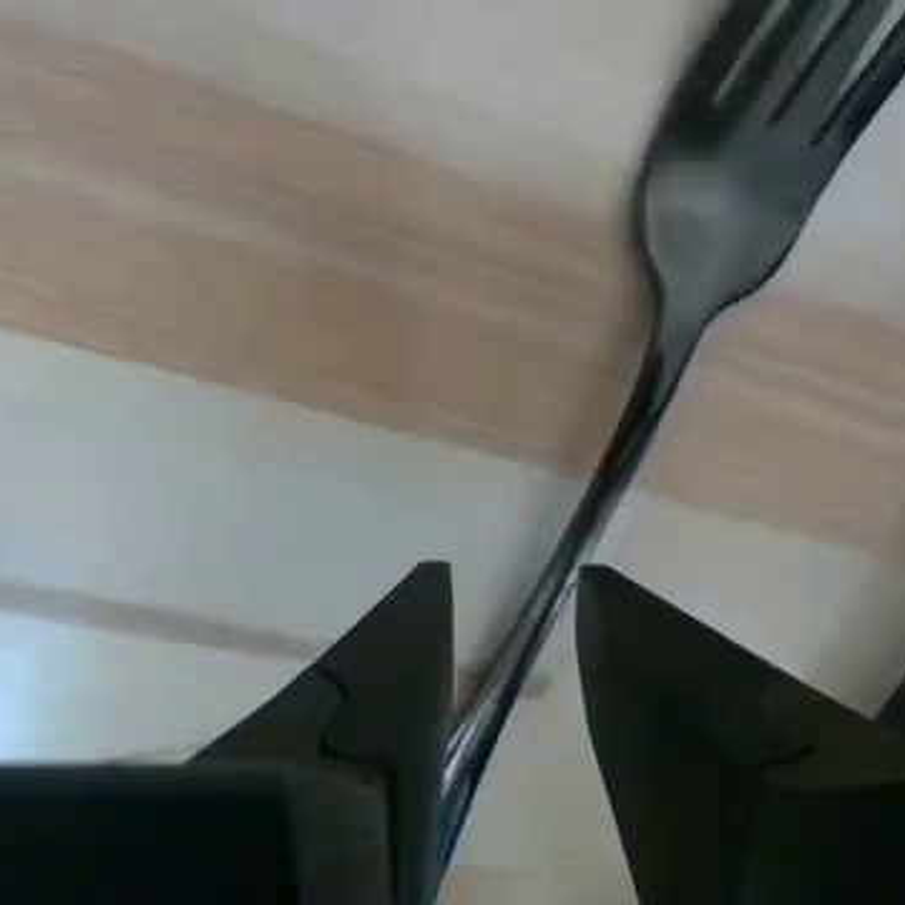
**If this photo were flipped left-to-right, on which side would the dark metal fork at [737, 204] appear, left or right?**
left

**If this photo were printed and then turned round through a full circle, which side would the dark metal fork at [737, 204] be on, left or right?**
right

